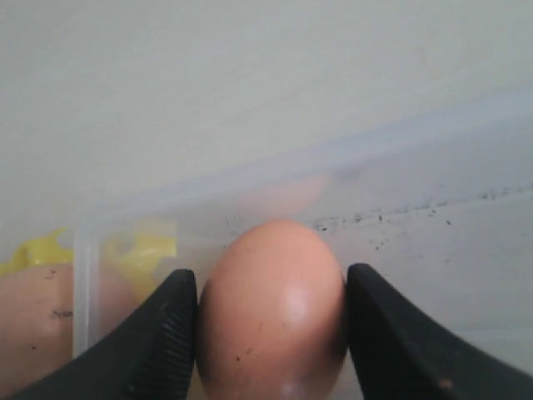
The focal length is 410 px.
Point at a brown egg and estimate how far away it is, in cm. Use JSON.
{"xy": [271, 342], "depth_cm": 9.4}
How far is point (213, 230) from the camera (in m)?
0.155
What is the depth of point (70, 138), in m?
0.220
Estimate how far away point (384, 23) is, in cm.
14.7
